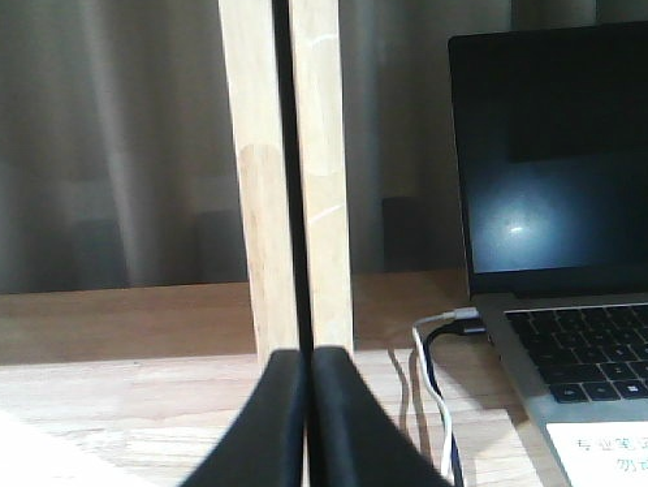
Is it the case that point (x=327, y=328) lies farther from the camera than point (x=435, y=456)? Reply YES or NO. NO
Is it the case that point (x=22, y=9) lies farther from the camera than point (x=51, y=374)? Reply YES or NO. YES
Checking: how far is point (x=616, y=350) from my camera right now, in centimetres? about 43.7 centimetres
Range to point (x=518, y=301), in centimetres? about 50.2 centimetres
